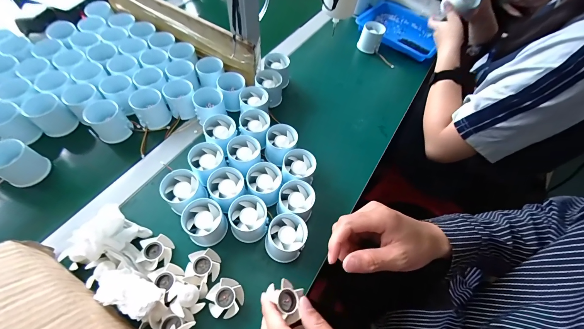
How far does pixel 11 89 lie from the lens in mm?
434

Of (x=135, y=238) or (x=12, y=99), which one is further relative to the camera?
(x=12, y=99)

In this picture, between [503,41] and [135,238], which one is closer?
[135,238]

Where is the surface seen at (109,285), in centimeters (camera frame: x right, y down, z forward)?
(-21.5, 14.3, 29.9)

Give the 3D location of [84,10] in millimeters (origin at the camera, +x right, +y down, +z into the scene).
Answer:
(-464, -345, 566)

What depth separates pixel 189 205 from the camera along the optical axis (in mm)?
345

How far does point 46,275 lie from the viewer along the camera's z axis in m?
0.27

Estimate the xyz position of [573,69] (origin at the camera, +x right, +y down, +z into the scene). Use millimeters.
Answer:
(411, -139, 369)

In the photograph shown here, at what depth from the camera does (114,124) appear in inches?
16.96

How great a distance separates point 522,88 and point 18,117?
0.82m

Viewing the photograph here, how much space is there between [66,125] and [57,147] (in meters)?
0.05

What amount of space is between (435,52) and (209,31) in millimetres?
539

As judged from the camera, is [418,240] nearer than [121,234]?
Yes

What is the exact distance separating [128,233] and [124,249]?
0.071ft

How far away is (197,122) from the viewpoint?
0.47 metres

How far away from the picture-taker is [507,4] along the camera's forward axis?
1.17 metres

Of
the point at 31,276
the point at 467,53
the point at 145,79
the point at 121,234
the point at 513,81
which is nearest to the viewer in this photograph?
the point at 31,276

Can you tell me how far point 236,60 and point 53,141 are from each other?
1.188 feet

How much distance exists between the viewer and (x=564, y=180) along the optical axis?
542 millimetres

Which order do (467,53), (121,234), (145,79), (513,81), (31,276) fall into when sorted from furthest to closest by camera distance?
(467,53), (145,79), (513,81), (121,234), (31,276)

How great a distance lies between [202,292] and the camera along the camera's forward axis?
320mm

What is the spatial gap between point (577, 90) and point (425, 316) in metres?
0.42

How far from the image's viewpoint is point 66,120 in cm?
44.1
